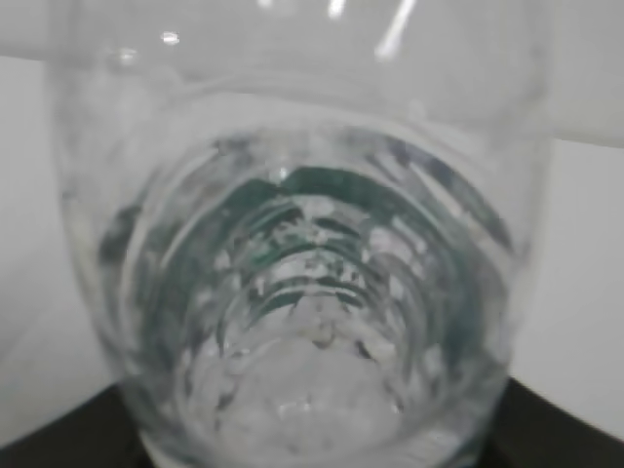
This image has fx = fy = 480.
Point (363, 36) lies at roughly 0.385 m from the camera.
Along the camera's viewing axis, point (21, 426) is 0.243 m out.
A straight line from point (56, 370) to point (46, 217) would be 0.139 m long.
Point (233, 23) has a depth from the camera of 0.389 m.
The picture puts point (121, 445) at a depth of 0.062 m.
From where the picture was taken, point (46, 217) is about 0.362 m away.
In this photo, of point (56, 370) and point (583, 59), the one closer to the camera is point (56, 370).
